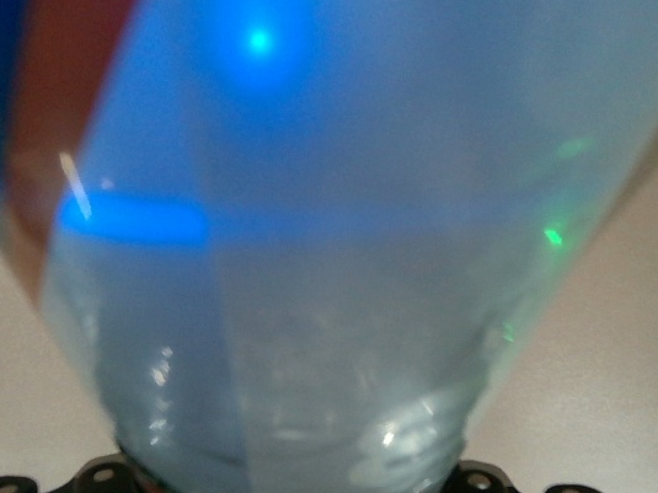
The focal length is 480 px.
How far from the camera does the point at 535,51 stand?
0.10 metres

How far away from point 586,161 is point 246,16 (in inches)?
3.45

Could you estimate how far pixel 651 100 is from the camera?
4.14 inches

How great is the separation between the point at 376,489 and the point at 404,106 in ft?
0.33

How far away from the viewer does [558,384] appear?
0.627 feet

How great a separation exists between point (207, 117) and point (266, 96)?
1.4cm

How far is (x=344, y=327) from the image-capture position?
142 millimetres

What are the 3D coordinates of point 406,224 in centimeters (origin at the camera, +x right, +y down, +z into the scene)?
(2.0, -0.6, 12.1)

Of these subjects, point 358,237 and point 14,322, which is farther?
point 14,322

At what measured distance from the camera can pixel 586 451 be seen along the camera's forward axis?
24.6 cm

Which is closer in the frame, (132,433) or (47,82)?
(47,82)

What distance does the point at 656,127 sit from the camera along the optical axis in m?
0.11

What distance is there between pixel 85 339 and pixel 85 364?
0.65 inches

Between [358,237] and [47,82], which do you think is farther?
[358,237]

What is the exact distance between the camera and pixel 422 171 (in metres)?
0.11

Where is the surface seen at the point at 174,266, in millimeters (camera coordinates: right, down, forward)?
(-40, 5, 124)

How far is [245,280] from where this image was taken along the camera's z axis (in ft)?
0.42
